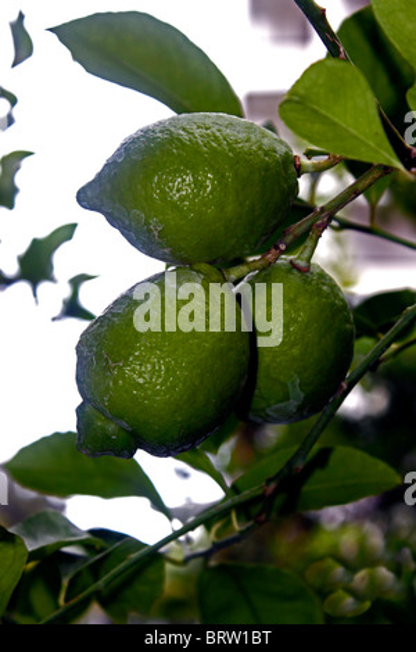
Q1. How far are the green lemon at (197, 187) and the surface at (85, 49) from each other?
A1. ~10.6 centimetres.

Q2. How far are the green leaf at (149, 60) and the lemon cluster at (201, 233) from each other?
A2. ~11.8 centimetres.

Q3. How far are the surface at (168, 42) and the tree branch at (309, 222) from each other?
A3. ~11.9 centimetres.

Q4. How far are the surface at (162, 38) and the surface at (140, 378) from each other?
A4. ~17.2 centimetres.

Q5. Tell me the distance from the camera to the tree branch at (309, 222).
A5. ~40.3 centimetres.

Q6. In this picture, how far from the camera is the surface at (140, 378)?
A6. ~37.0 centimetres.

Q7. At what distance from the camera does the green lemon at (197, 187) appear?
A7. ~37.8 centimetres.

